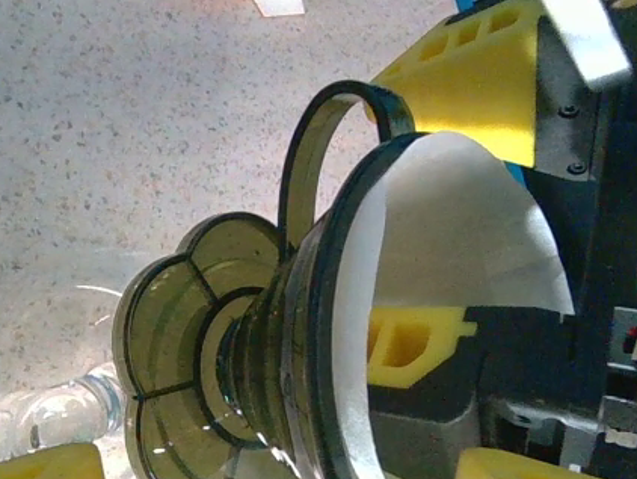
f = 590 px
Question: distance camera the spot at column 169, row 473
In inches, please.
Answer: 6.0

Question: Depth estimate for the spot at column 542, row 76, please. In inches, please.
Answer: 7.1

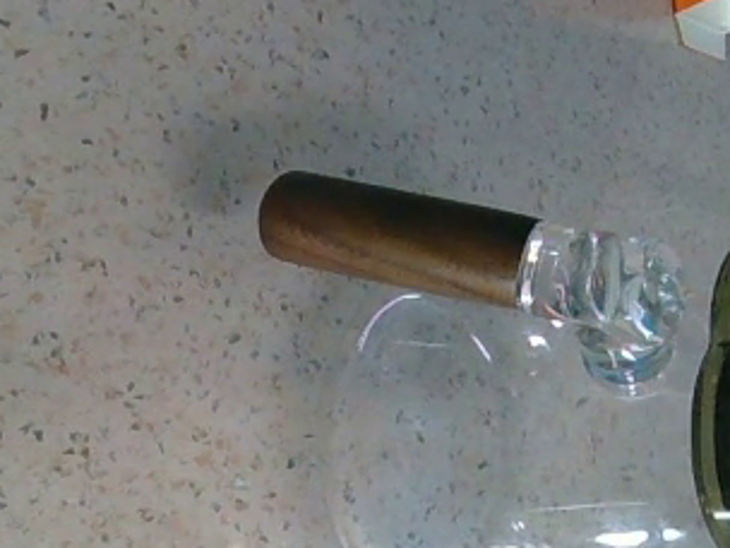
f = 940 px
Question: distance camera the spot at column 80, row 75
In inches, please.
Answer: 8.8

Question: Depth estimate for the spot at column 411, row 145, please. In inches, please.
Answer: 12.4

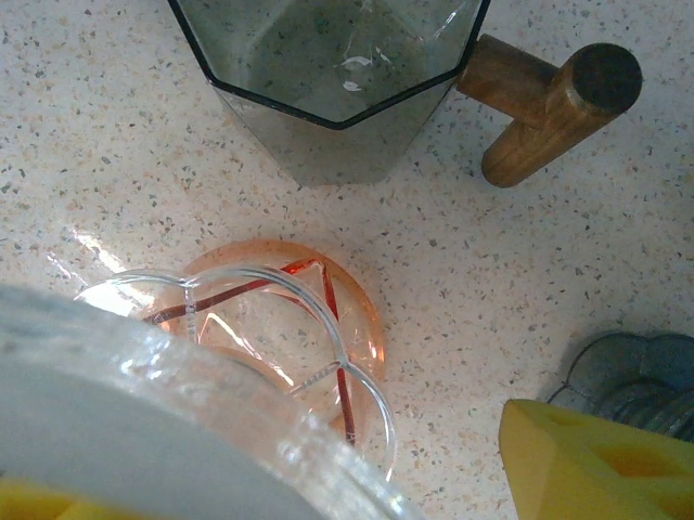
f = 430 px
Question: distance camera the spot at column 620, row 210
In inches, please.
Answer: 7.8

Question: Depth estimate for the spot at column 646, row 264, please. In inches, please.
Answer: 7.9

